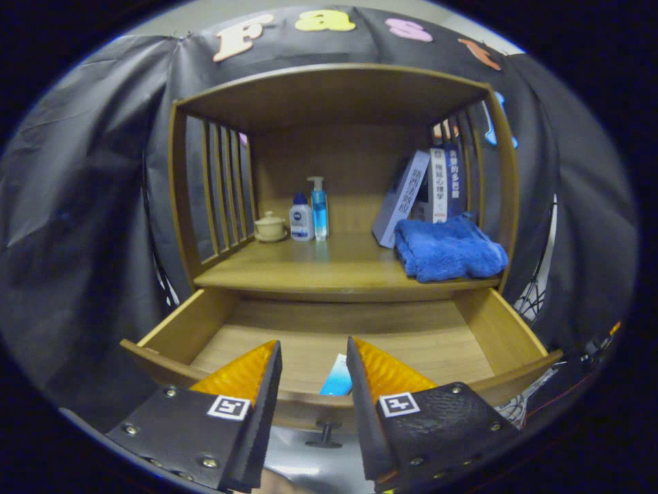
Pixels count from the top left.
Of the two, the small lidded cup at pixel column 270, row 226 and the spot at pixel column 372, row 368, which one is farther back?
small lidded cup at pixel column 270, row 226
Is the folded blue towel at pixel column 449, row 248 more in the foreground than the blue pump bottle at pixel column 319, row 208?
yes
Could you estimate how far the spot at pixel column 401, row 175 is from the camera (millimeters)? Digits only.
500
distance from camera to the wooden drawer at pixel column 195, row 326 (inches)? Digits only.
11.8
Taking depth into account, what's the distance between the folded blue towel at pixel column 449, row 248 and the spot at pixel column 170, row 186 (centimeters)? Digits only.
46.4
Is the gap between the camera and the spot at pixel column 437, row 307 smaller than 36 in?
yes
